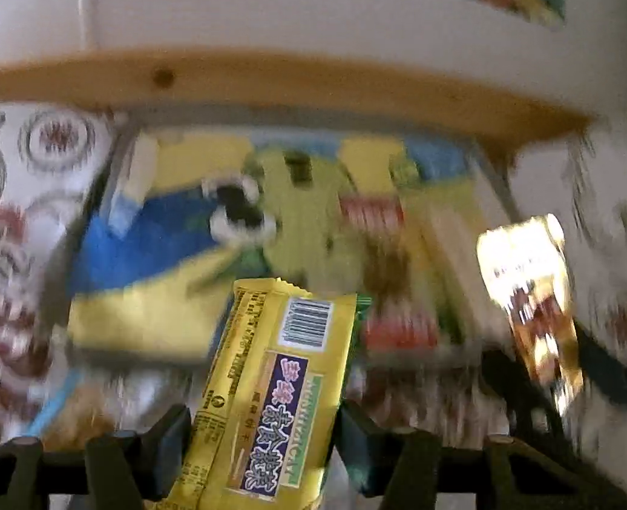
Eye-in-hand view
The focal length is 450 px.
Operator: At what distance from the camera does point (35, 107) appear? (in centimetres)
Robot: The z-distance from the camera to point (35, 107) is 32.3 cm.
Operator: At what distance from the camera does point (535, 304) appear? (in centimetres)
Robot: The z-distance from the camera to point (535, 304) is 18.5 cm.
Operator: At what distance from the camera does point (242, 343) appear? (in centimetres)
Robot: The z-distance from the camera to point (242, 343) is 15.4 cm.
Operator: At what distance from the camera does point (339, 229) appear? (in centimetres)
Robot: The z-distance from the camera to point (339, 229) is 38.0 cm.
Operator: At what distance from the camera does point (55, 223) appear? (in centimetres)
Robot: The z-distance from the camera to point (55, 223) is 29.3 cm.
